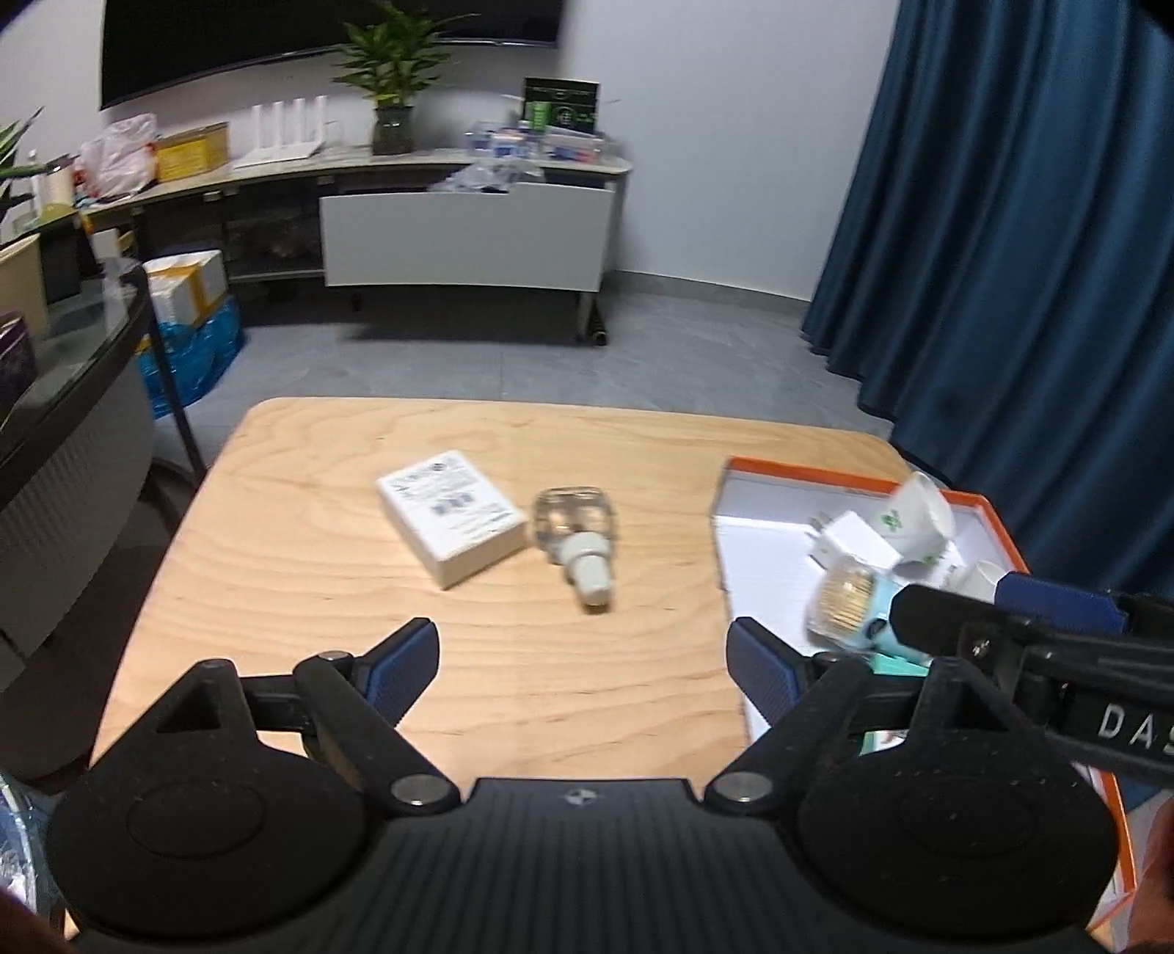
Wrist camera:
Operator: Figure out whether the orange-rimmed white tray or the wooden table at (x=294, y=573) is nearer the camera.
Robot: The wooden table.
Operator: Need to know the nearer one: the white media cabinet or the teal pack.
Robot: The teal pack.
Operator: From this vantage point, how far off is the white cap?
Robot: About 296 mm.
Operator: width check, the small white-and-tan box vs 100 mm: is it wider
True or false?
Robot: False.
